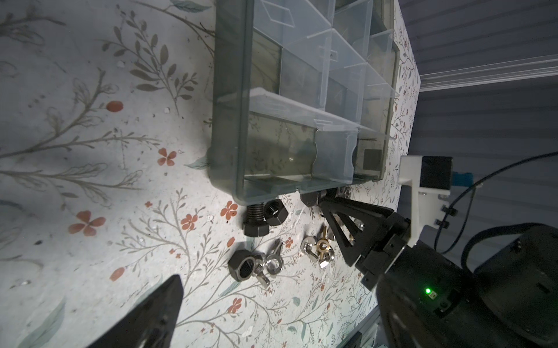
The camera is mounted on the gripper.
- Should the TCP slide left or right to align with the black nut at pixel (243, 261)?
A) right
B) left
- B)
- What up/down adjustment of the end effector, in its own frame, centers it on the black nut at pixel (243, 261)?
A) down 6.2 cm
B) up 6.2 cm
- A)
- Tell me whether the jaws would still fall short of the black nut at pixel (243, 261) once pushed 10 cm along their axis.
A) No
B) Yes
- A)
